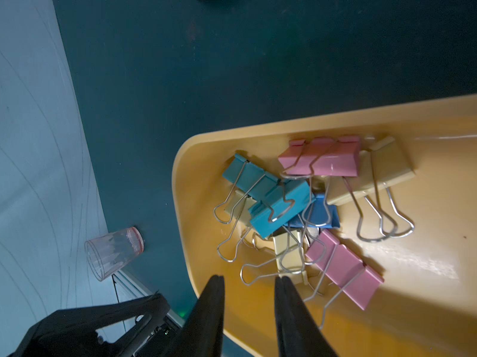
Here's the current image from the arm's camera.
Prompt: Tool tip moves 5 in along its heading. Still short of the pink clip @ <337, 153> afterwards? Return a boolean.
Response: False

Prompt: In the gripper frame, what is the left/right and up/down move toward the pink clip @ <337, 153>?
Response: 2.4 in right, 1.6 in up

